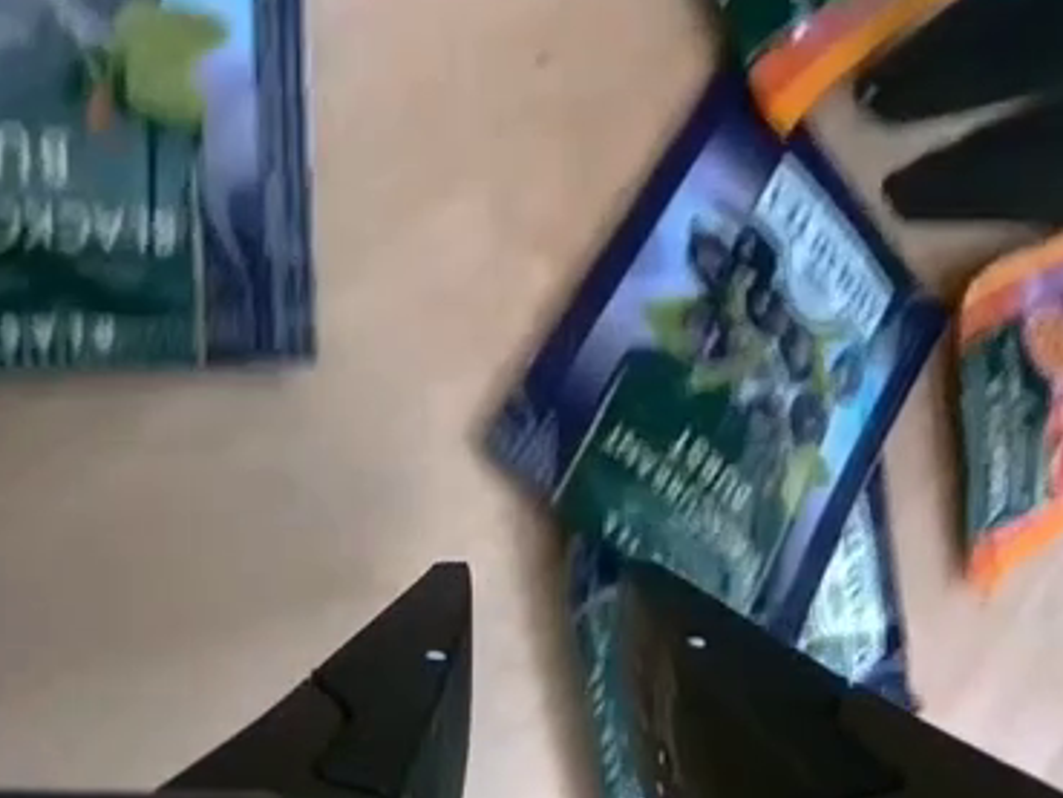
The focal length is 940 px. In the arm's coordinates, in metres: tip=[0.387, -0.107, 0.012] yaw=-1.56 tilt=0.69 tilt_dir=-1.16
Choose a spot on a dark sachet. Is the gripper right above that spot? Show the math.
Dark sachet: pixel (698, 413)
Where the gripper would land: (448, 580)
Gap right in the picture ≈ 0.038 m
Gap up in the picture ≈ 0.021 m
Picture right, in the arm's axes = (cos(yaw), sin(yaw)) = (cos(-1.56), sin(-1.56)) = (0.011, -1.000)
Picture up, in the arm's axes = (-sin(yaw), cos(yaw)) = (1.000, 0.011)
Move = gap right × picture right + gap up × picture up = 0.038 × (0.011, -1.000) + 0.021 × (1.000, 0.011) = (0.021, -0.038) m
New position = tip + move = (0.387, -0.107) + (0.021, -0.038) = (0.408, -0.145) m
Length of the move = √(0.021² + (-0.038)²) = 0.043 m
Lined up (within 0.02 m)? 0.043 ≥ 0.02, so no
